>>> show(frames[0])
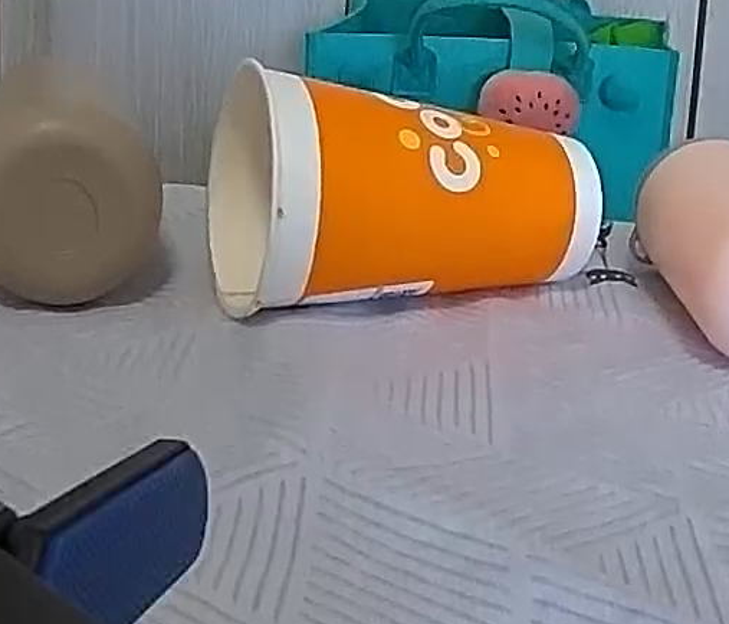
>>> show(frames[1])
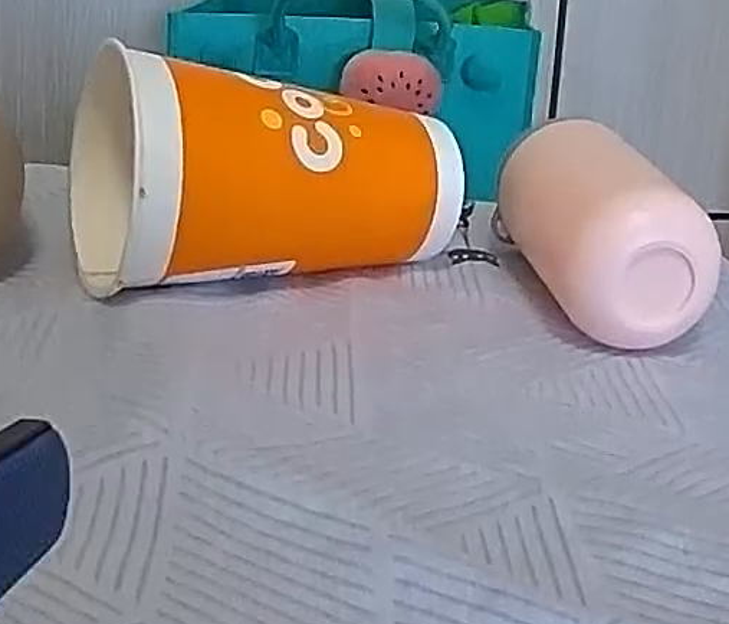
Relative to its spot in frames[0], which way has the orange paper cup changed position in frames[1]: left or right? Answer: left
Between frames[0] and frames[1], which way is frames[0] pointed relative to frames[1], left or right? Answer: left
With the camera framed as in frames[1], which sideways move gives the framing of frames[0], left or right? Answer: left
